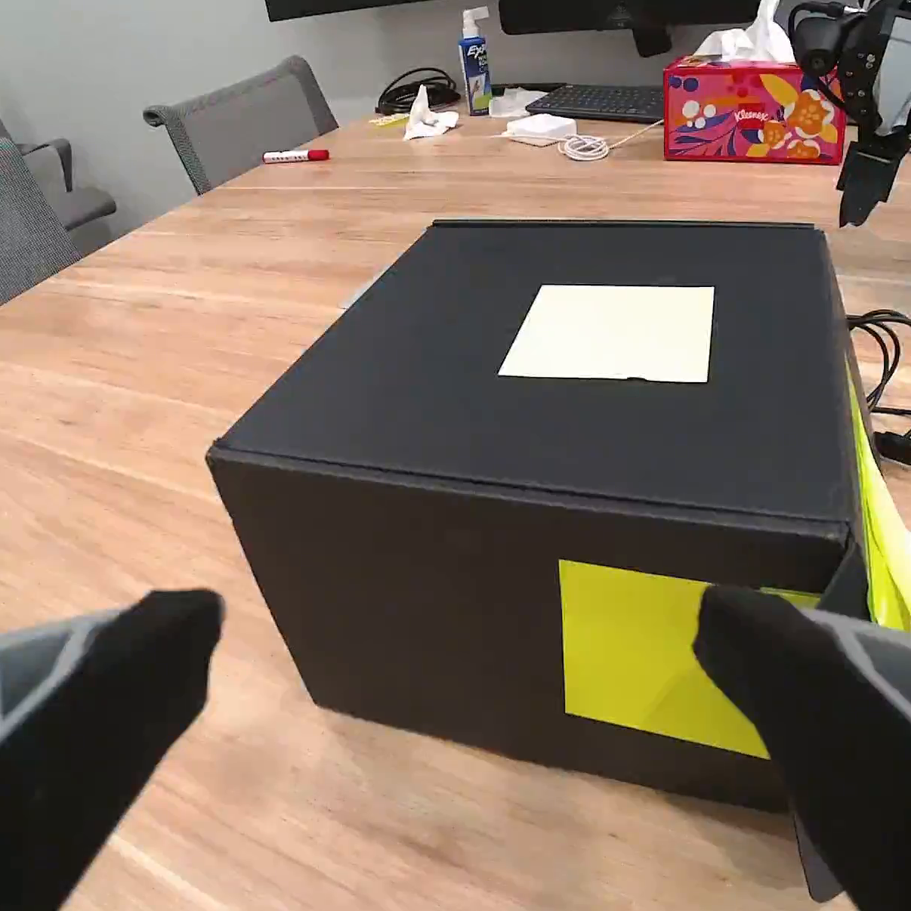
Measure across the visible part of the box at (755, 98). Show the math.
Physical size ≈ 12.0 cm
Edge pixels: (754, 160), (757, 62)
Size in pixels = √((757 − 754)² + (160 − 62)²) = 98 px
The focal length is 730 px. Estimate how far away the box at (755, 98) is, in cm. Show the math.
Depth = focal length × physical size ÷ size in pixels = 730 × 12.0 ÷ 98 = 89.4 cm
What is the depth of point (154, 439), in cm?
56.1
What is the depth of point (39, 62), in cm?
215.1
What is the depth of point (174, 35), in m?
1.865
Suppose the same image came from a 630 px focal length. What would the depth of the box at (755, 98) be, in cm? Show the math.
Depth = focal length × physical size ÷ size in pixels = 630 × 12.0 ÷ 98 = 77.1 cm
